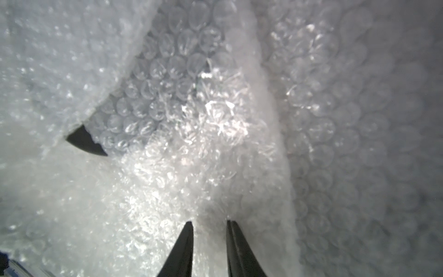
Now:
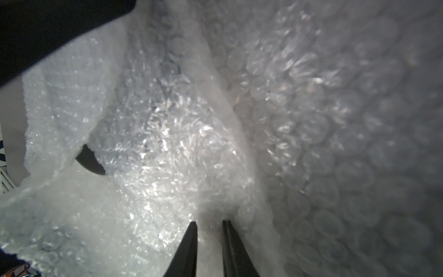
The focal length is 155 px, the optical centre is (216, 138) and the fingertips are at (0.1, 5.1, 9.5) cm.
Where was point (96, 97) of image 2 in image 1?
[106, 60]
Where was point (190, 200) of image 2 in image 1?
[206, 194]
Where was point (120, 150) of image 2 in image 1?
[132, 132]
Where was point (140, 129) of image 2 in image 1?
[160, 109]
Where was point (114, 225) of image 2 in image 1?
[108, 209]
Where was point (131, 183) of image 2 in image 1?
[143, 170]
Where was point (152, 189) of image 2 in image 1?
[166, 178]
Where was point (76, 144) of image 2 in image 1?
[76, 117]
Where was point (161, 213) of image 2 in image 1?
[169, 203]
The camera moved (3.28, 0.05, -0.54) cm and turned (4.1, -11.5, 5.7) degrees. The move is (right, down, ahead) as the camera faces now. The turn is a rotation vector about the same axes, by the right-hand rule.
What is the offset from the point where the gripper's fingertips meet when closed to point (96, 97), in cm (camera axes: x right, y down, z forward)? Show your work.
Same point in image 1: (106, 60)
Lens distortion: small
With the camera's turn undone = (106, 60) rotated by (-4.1, 11.5, -5.7) degrees = (144, 89)
Parallax in x = 144 − 96 = 48 px
Pixels from centre = 144 − 216 = -72 px
Depth = (focal length × move right − pixels from centre × move ahead) ÷ parallax = (155 × 3.28 − (-72) × (-0.54)) ÷ 48 = (508.4 − 38.88) ÷ 48 = 469.52 ÷ 48 = 9.8 cm
Right of the camera ≈ -7.6 cm
Down from the camera ≈ -2.4 cm
Offset = (right, down, depth) − fingertips = (-7.6, -2.4, 9.8) − (0.1, 5.1, 9.5) = (-7.7, -7.5, 0.3) cm
Between the fingers? no
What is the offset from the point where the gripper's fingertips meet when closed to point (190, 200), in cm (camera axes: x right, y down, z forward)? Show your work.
Same point in image 1: (206, 194)
Lens distortion: small
With the camera's turn undone = (206, 194) rotated by (-4.1, 11.5, -5.7) degrees = (244, 207)
Parallax in x = 244 − 190 = 54 px
Pixels from centre = 244 − 216 = 28 px
Depth = (focal length × move right − pixels from centre × move ahead) ÷ parallax = (155 × 3.28 − 28 × (-0.54)) ÷ 54 = (508.4 − (-15.12)) ÷ 54 = 523.52 ÷ 54 = 9.7 cm
Right of the camera ≈ -1.6 cm
Down from the camera ≈ 3.6 cm
Offset = (right, down, depth) − fingertips = (-1.6, 3.6, 9.7) − (0.1, 5.1, 9.5) = (-1.7, -1.5, 0.2) cm
Between the fingers? maybe
